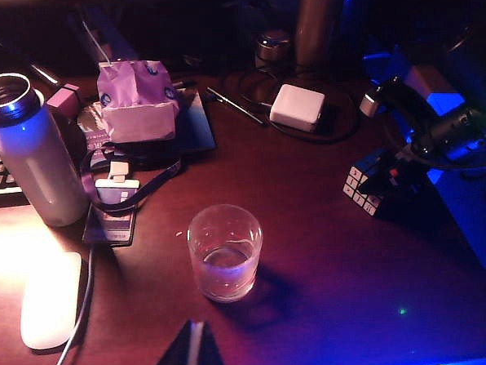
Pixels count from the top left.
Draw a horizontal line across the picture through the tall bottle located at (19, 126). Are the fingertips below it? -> Yes.
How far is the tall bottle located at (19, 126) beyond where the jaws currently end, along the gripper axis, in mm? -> 276 mm or so.
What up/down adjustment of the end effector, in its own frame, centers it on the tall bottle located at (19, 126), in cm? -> In the gripper frame, the vertical correction needed to align with the tall bottle located at (19, 126) is 5.2 cm down.
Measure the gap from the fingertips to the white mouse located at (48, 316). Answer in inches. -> About 15.1 in straight-line.
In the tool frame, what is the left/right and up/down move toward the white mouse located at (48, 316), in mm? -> Move 194 mm to the left and 249 mm down.
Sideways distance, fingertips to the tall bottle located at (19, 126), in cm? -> It's 20.1 cm to the left.
